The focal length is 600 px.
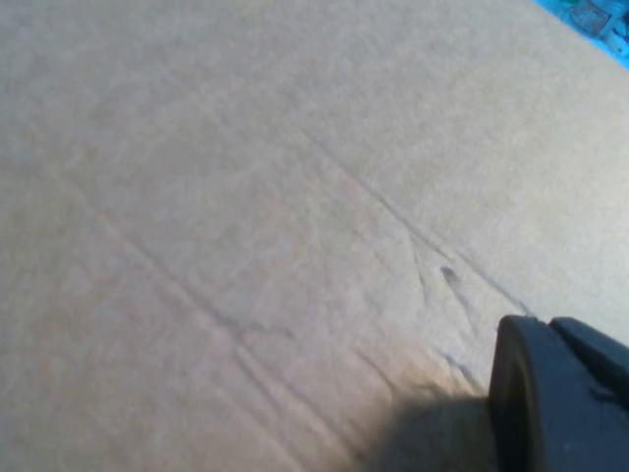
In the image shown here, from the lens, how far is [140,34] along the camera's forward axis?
0.181 meters

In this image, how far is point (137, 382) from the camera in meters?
0.118

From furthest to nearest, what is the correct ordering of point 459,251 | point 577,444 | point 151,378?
point 459,251, point 151,378, point 577,444

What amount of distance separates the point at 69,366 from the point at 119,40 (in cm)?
10.4

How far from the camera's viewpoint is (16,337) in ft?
0.381

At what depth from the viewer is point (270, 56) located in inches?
7.68

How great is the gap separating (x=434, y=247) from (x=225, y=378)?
2.87 inches

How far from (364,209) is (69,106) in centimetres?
8.2

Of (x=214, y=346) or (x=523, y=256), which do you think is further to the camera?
(x=523, y=256)

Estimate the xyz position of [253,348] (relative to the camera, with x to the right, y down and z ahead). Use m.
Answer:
(-0.014, 0.023, 0.130)

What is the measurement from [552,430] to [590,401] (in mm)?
11

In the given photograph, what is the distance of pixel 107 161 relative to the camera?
0.149 metres

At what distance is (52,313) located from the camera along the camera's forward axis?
0.398ft

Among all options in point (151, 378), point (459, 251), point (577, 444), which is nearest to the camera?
point (577, 444)

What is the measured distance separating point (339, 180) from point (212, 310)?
0.058 meters

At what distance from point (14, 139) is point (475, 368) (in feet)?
0.409

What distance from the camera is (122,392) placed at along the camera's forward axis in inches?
4.56

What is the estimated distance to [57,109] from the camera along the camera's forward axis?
0.154m

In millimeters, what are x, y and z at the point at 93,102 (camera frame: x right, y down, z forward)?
(-59, -37, 159)

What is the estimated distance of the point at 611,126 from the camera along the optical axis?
0.236m

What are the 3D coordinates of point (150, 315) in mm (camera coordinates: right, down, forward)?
(-35, 16, 127)

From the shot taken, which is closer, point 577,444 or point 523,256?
point 577,444
